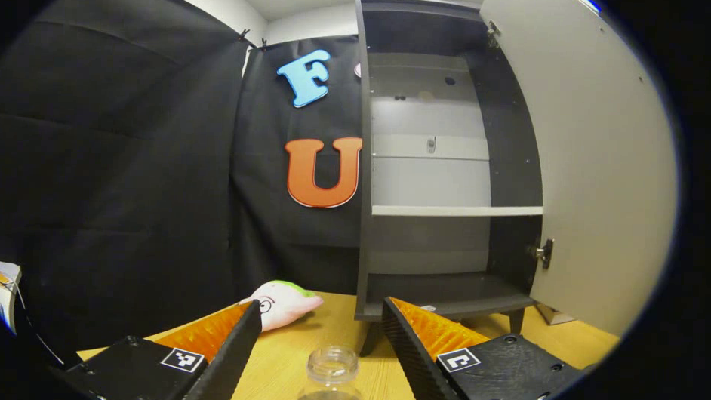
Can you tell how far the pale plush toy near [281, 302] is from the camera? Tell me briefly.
19.0 inches or so.

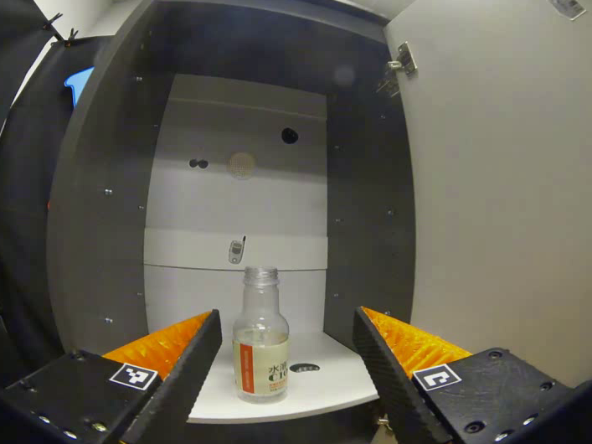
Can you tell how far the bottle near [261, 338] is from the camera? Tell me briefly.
9.8 inches or so.

